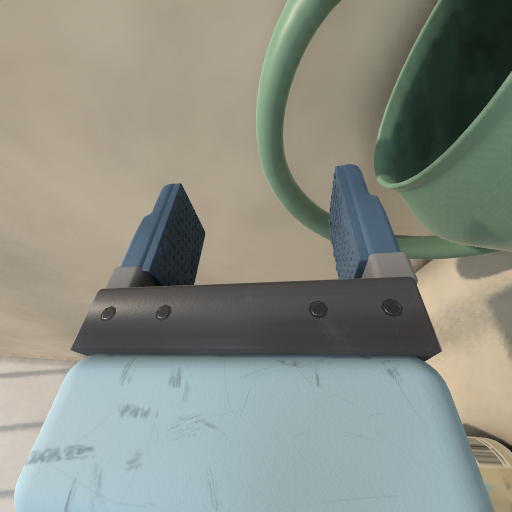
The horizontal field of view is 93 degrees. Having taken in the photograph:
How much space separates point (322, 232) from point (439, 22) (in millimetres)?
149

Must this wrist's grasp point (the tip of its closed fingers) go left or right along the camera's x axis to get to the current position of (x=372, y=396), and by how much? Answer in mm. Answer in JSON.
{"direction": "right", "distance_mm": 21}

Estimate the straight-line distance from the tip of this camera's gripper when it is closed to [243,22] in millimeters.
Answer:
147

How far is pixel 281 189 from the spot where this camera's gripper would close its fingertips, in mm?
61

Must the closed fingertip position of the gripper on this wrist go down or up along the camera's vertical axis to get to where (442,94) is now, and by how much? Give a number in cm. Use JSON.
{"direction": "up", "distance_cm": 10.0}

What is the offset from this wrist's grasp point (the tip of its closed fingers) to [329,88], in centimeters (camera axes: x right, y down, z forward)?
(6.0, -11.4, 7.4)

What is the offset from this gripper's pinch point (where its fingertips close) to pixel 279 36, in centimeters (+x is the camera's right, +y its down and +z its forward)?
(0.9, -7.6, -1.5)

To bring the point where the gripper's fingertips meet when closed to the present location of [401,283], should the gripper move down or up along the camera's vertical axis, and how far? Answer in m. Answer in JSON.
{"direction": "down", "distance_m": 0.035}

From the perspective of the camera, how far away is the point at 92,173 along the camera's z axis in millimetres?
284

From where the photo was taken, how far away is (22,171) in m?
0.286

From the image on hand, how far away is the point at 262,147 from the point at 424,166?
165 mm

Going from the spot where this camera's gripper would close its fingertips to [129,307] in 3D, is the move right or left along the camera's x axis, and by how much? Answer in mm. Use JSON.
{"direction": "left", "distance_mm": 40}

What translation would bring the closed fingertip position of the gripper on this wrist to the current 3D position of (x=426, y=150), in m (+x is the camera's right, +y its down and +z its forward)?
(0.151, -0.068, 0.089)

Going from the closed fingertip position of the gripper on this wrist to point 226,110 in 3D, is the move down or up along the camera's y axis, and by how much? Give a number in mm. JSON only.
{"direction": "up", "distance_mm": 106}

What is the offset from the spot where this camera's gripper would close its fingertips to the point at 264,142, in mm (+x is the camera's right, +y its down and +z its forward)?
(3, -45, 25)

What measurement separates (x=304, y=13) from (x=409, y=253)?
215mm

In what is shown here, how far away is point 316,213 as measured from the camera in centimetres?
20.9

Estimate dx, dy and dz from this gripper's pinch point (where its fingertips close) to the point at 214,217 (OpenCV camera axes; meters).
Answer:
(-0.060, -0.026, 0.206)

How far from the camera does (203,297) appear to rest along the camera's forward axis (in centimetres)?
7.0

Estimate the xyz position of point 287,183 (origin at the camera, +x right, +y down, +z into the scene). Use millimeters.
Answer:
(24, -54, 180)
